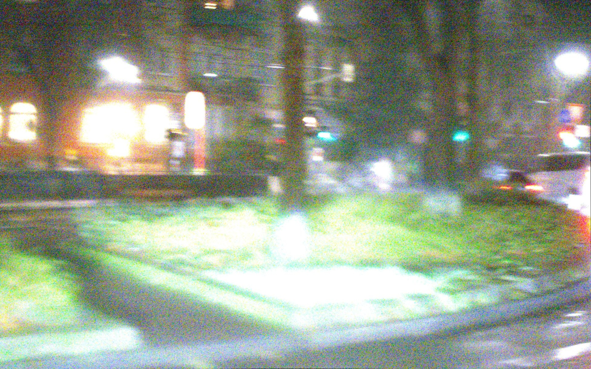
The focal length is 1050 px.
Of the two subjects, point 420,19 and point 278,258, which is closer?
point 278,258

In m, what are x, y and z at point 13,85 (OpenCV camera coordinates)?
(-16.03, -5.43, 60.40)

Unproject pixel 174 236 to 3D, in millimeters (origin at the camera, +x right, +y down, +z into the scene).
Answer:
(-1526, 715, 13504)

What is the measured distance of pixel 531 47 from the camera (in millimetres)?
22491

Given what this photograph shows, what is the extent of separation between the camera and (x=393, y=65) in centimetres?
7015

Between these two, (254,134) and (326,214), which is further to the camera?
(254,134)

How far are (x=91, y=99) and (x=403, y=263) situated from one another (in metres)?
48.9

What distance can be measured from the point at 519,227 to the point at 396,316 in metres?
6.83

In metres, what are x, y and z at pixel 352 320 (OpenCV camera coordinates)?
(0.53, 1.24, 9.41)

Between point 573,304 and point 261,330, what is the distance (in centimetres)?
383

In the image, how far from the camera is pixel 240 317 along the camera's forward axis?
32.3 ft

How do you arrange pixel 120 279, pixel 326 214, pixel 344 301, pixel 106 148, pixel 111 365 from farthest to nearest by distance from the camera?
pixel 106 148
pixel 326 214
pixel 120 279
pixel 344 301
pixel 111 365

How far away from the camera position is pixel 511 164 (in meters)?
29.8

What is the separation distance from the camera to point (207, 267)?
40.7 ft

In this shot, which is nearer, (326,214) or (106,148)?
(326,214)

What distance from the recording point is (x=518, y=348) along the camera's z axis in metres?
9.10

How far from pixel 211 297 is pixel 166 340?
199 centimetres

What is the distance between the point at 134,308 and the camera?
396 inches

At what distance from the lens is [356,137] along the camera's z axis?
7160cm

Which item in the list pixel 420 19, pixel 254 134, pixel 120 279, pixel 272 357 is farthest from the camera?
pixel 254 134

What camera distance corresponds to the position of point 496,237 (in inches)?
648

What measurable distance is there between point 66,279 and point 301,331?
2.02m

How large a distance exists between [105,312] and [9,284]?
203 centimetres
